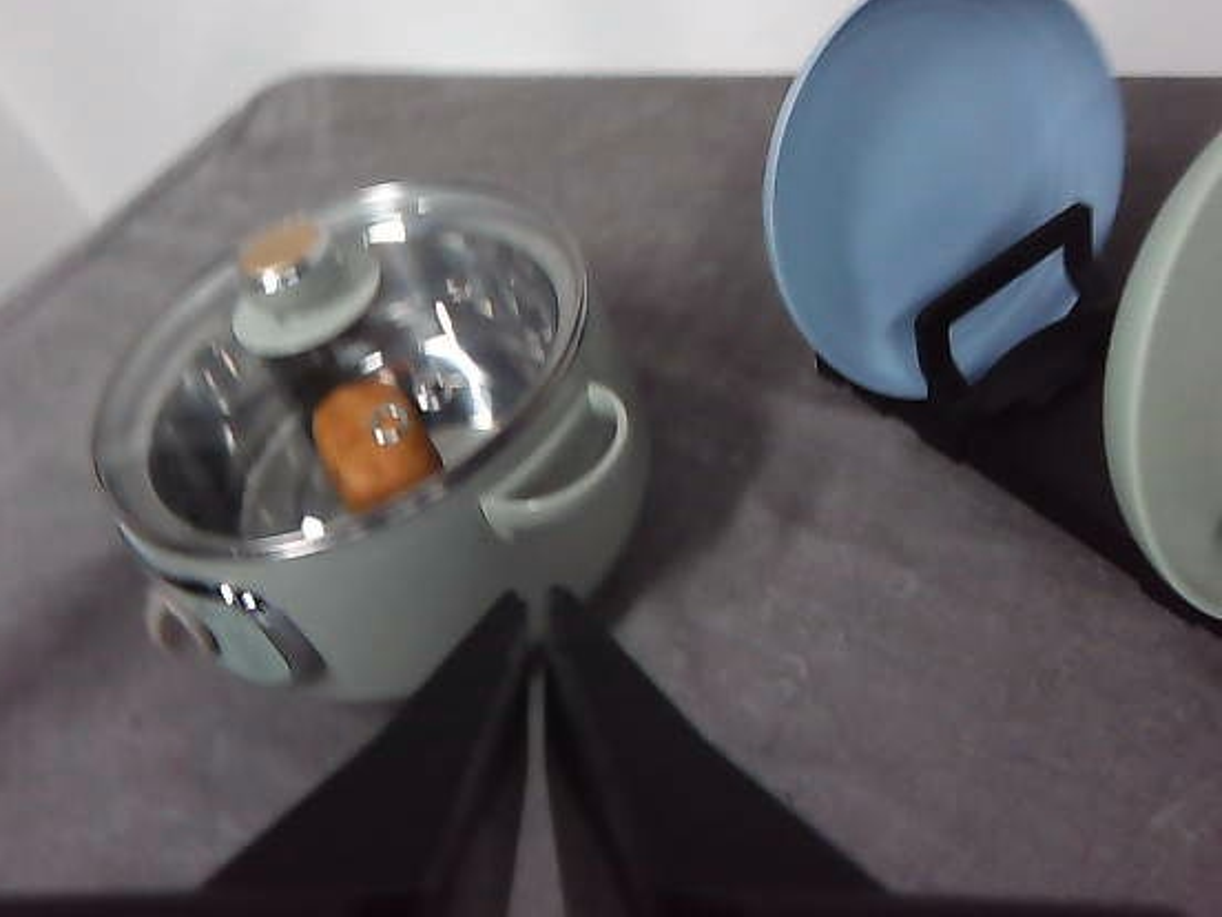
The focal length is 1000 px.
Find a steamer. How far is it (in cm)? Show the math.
Position in the image: (379, 452)
Edges: (136, 549), (611, 342)
Size in pixels = sqrt((611 - 136)^2 + (549 - 342)^2) = 518 px
Physical size: about 22.1 cm
Depth = focal length * physical size / size in pixels = 1000 * 22.1 / 518 = 42.7 cm
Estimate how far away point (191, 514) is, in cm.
46.3
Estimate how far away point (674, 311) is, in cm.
62.0
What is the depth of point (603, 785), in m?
0.077
